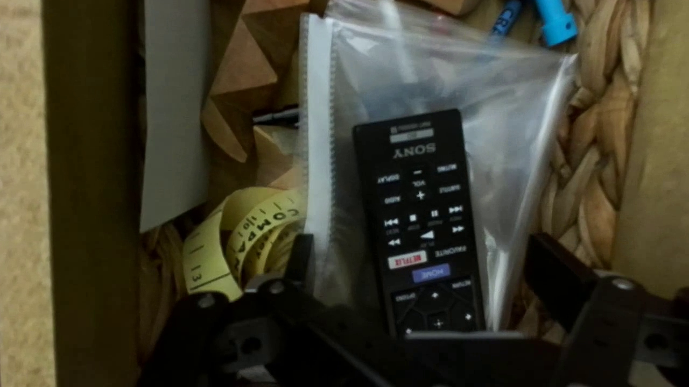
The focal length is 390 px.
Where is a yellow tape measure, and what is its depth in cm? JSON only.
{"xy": [241, 241], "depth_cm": 14.8}
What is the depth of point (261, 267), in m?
0.147
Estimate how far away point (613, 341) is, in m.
0.085
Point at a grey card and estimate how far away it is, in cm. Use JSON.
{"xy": [175, 107], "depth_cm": 13.6}
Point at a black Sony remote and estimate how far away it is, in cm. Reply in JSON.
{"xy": [424, 214], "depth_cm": 15.7}
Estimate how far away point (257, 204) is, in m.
0.159
